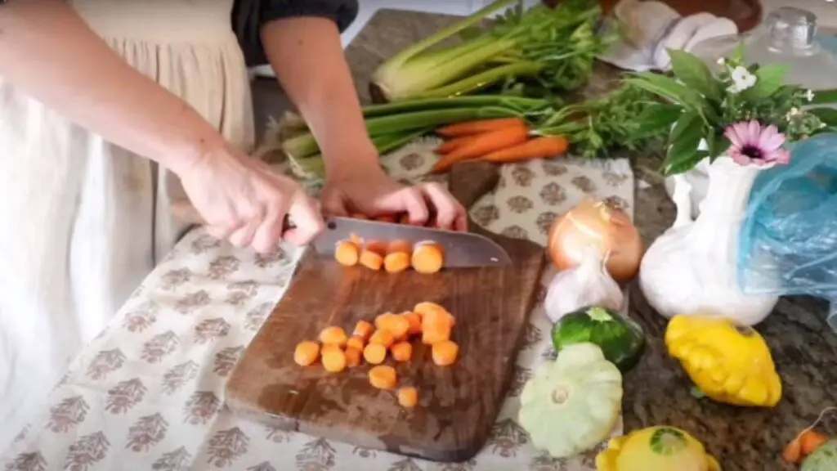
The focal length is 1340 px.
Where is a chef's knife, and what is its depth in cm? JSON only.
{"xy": [390, 231], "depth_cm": 126.8}
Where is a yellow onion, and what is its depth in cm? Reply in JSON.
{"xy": [597, 237], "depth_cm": 123.9}
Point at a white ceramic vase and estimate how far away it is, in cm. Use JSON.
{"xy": [704, 251], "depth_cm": 117.4}
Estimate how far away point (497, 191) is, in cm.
144.7
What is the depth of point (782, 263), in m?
1.184
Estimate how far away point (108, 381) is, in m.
1.132
